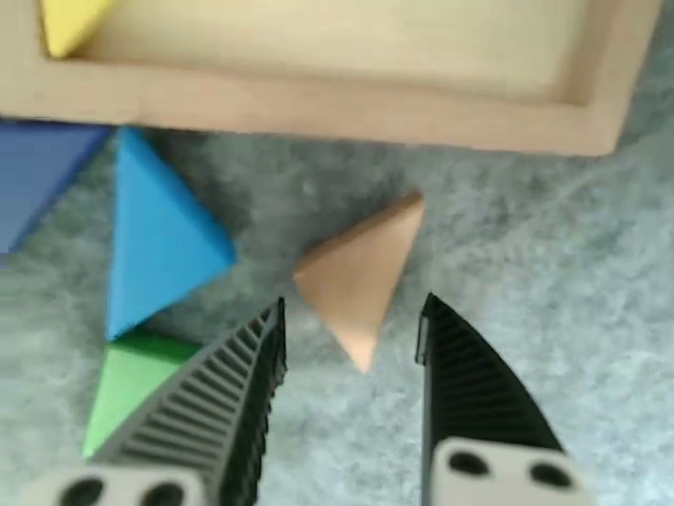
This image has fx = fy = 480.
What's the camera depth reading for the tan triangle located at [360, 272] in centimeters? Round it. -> 11 cm.
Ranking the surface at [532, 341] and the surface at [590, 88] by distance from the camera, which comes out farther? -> The surface at [532, 341].
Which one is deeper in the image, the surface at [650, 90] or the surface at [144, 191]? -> The surface at [650, 90].
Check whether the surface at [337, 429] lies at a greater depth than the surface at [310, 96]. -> Yes.
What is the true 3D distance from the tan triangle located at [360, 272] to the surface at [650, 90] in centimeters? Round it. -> 8 cm.
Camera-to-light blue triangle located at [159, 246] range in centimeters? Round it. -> 9 cm.
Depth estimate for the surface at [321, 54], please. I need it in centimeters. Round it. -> 9 cm.
